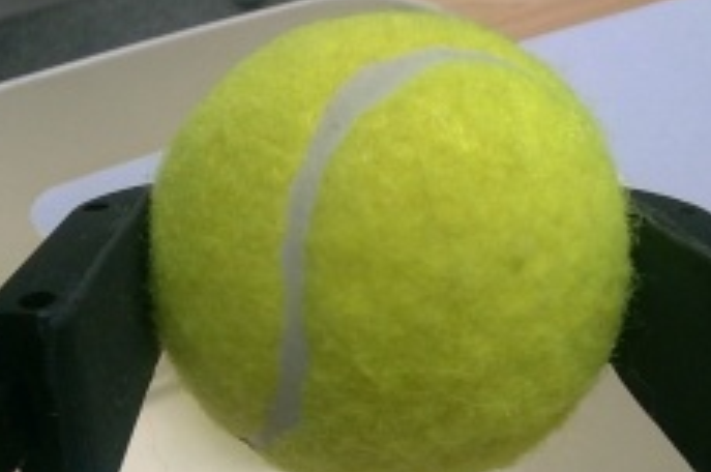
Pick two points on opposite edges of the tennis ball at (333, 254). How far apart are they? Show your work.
Physical span ≈ 6.5 cm
Edges: (153, 254), (628, 254)
Span in pixels = 628 − 153 = 475 px
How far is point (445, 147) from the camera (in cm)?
7.7
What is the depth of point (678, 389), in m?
0.091
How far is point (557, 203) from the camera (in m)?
0.081
